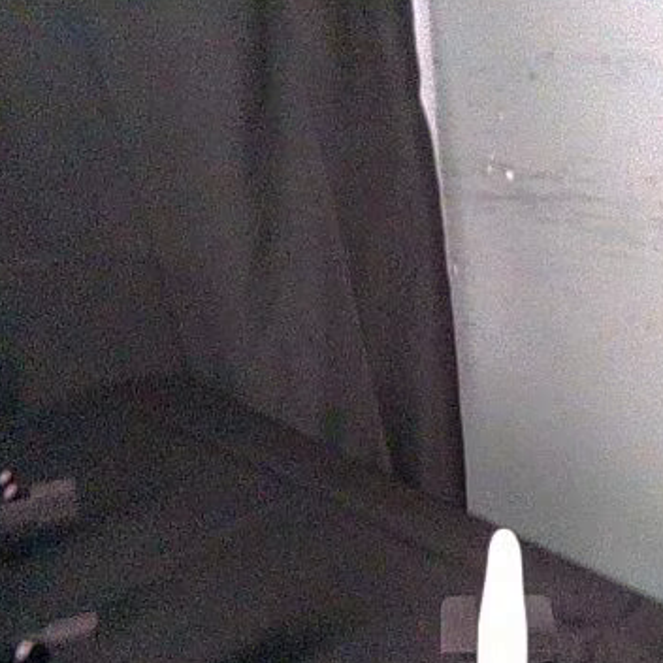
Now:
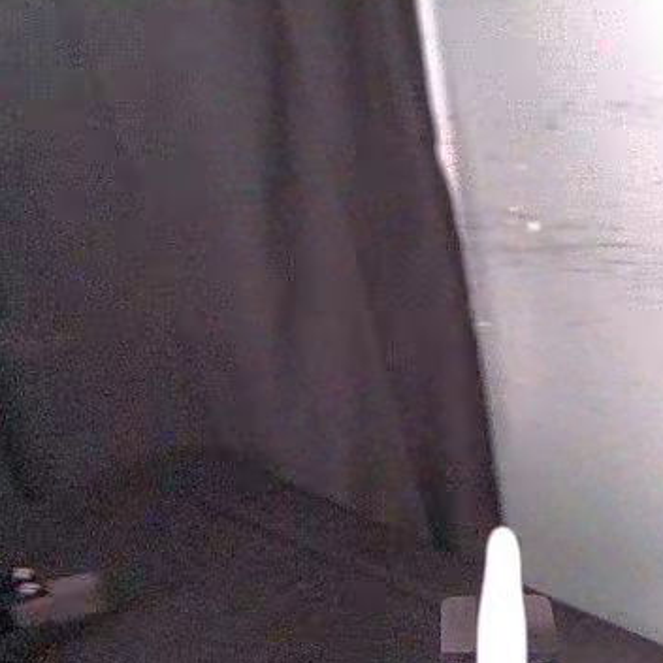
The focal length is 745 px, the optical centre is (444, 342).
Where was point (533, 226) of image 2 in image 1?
[509, 175]
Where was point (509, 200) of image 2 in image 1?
[487, 148]
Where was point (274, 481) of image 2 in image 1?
[243, 410]
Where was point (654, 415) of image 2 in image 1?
[614, 365]
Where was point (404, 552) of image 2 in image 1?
[367, 481]
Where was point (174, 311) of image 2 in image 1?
[149, 239]
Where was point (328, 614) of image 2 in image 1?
[293, 535]
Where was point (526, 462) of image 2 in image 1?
[489, 405]
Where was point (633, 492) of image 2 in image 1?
[589, 438]
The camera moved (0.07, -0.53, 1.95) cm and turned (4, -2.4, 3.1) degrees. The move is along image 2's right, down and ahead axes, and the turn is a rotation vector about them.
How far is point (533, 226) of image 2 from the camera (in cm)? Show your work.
In image 1: (509, 175)
Lens distortion: small
Without the rotation = (509, 175) rotated by (-4, 2.4, -3.1) degrees = (532, 224)
Shift in y = 224 − 226 = -2 px, too small to triangulate
Depth by eye ≈ 77.0 cm
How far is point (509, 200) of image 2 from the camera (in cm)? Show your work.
In image 1: (487, 148)
Lens distortion: small
Without the rotation = (487, 148) rotated by (-4, 2.4, -3.1) degrees = (508, 199)
Shift in x = 508 − 509 = -1 px, too small to triangulate
Depth by eye ≈ 78.2 cm
